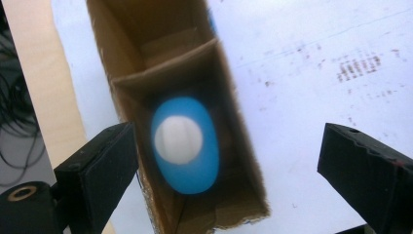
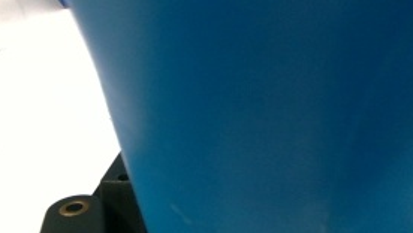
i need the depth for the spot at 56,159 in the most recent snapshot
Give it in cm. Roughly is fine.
21

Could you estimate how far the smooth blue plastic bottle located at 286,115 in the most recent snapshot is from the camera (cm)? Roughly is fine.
4

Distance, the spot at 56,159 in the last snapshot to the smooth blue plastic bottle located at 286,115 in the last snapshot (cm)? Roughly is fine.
20

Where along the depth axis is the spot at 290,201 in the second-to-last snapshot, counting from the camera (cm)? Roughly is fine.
33

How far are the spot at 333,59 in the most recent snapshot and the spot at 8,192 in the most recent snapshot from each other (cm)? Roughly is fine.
21

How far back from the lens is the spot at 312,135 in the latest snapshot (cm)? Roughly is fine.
4

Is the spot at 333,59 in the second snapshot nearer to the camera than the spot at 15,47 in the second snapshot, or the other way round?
spot at 333,59 in the second snapshot

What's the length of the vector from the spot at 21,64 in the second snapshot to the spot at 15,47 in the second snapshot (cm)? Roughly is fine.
4

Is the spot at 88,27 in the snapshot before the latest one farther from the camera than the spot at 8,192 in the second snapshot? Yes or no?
yes

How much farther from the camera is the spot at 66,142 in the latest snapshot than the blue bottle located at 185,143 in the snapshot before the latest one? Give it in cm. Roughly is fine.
7

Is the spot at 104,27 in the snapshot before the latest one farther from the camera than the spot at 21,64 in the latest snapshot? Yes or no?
no

